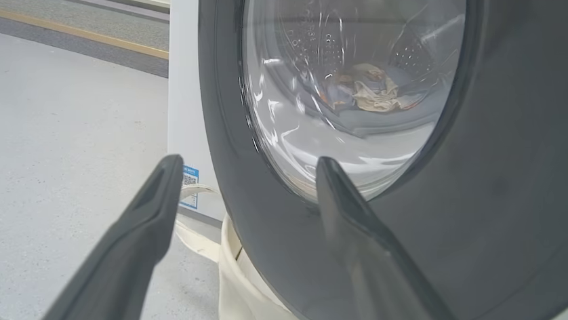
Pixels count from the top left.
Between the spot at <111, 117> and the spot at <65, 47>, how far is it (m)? Estimated: 0.658 m.
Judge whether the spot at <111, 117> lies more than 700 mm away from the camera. yep
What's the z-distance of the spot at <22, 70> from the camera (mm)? 1161 mm.
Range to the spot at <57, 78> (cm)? Depth: 116.5 cm.
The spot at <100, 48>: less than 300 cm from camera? yep
